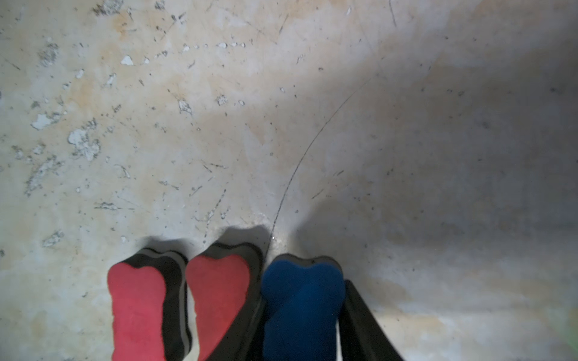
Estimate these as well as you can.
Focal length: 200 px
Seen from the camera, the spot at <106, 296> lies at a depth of 0.140 meters.
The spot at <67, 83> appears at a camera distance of 0.126 meters.
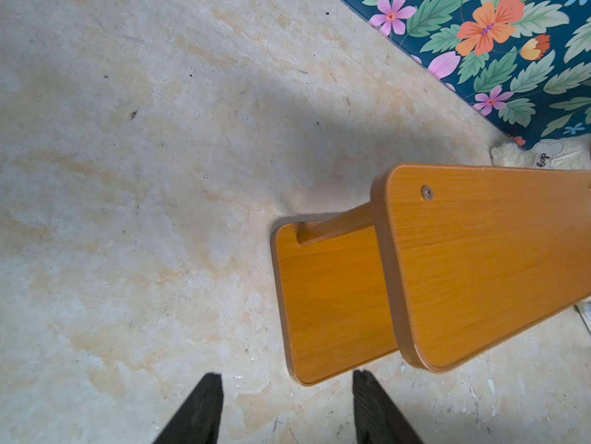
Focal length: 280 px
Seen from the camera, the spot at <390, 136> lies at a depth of 0.370 meters.
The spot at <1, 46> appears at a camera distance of 0.195 meters.
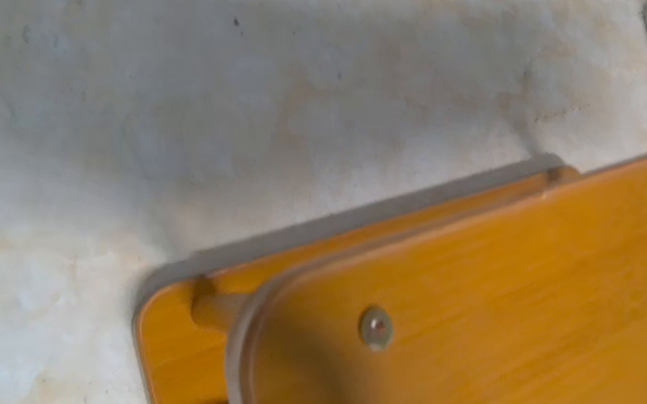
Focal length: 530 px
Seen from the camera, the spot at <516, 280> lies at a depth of 0.128 meters.
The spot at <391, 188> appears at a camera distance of 0.297 meters.
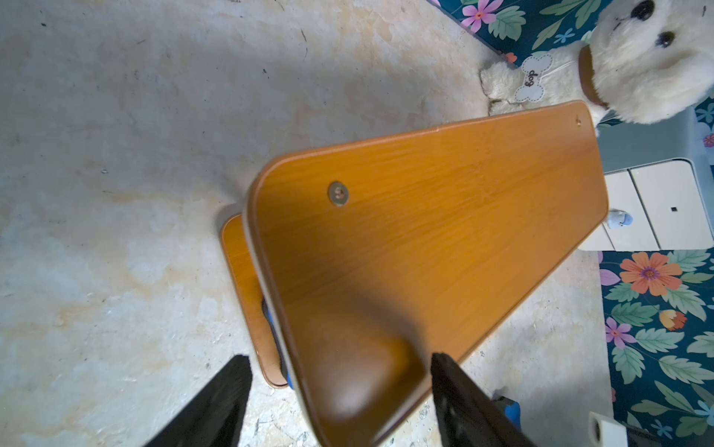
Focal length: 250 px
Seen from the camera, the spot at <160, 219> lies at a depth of 0.178 meters.
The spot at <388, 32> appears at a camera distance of 0.313 meters.
